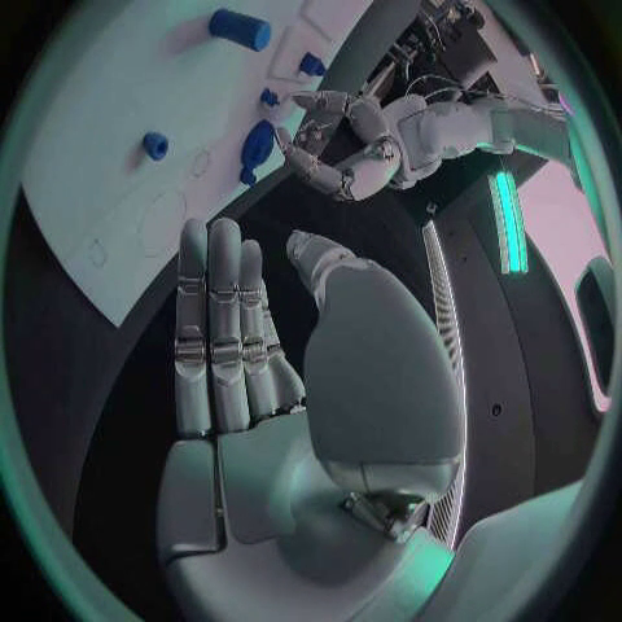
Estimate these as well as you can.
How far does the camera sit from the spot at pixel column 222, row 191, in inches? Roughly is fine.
8

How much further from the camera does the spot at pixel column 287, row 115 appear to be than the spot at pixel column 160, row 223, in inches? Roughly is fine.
3

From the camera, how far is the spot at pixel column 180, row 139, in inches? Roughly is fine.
4

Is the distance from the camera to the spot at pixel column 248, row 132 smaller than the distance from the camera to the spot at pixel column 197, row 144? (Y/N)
N

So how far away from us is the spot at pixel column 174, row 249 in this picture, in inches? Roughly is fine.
7

